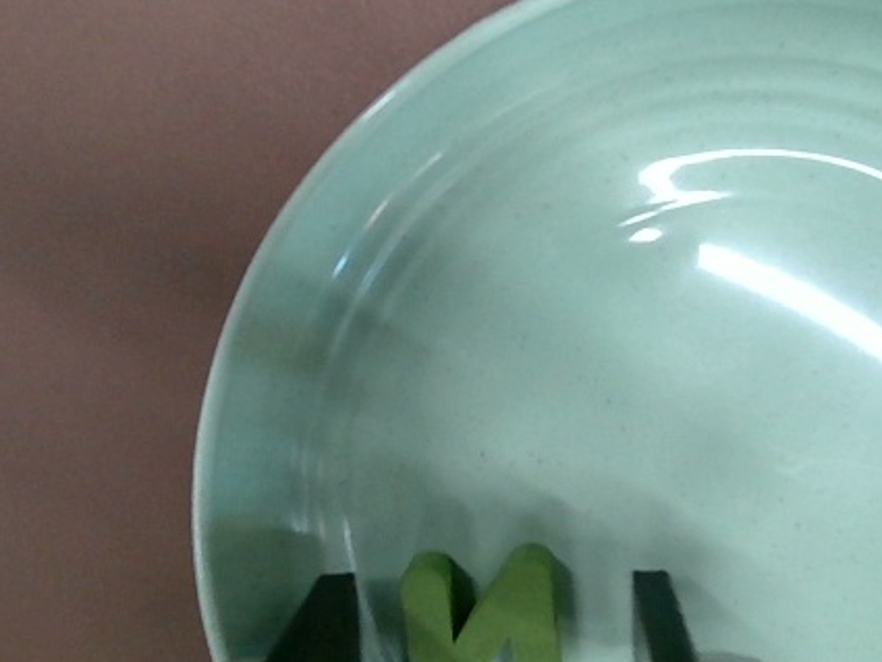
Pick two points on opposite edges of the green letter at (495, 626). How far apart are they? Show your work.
Actual size ≈ 2.9 cm
Edges: (407, 632), (556, 622)
Size in pixels = √((556 - 407)² + (632 - 622)²) = 149 px
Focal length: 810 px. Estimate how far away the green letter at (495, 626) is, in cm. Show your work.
Depth = focal length × actual size / size in pixels = 810 × 2.9 / 149 = 15.8 cm
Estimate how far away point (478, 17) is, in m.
0.150
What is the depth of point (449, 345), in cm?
15.4
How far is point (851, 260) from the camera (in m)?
0.151
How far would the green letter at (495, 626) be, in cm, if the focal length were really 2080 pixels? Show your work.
Depth = focal length × actual size / size in pixels = 2080 × 2.9 / 149 = 40.5 cm
